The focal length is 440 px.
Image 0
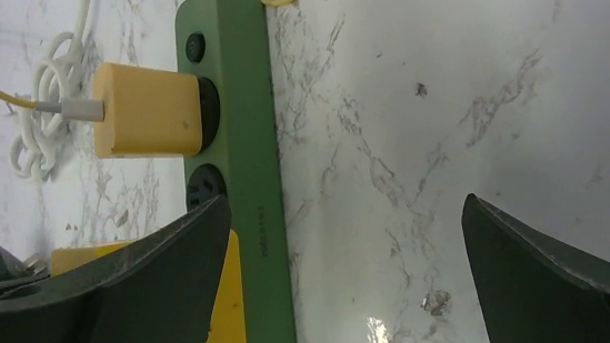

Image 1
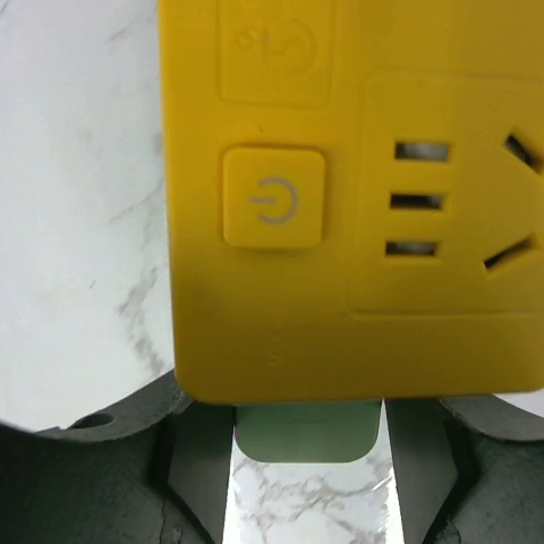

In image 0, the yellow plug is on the left.
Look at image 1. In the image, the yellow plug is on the right.
